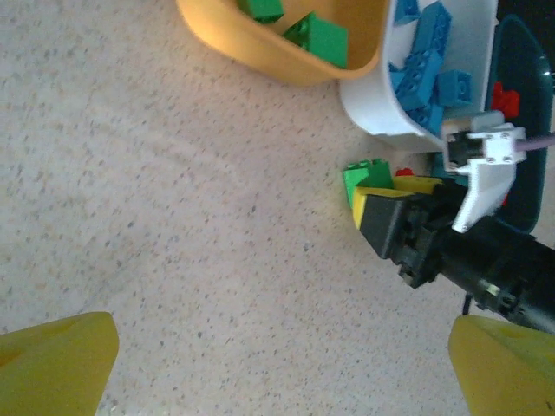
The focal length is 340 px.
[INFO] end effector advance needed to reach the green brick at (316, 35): 21.3 cm.
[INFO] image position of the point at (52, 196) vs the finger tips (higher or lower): Higher.
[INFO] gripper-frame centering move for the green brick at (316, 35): Right: 2.4 cm, up: 7.4 cm.
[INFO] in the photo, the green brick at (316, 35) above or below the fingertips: Above.
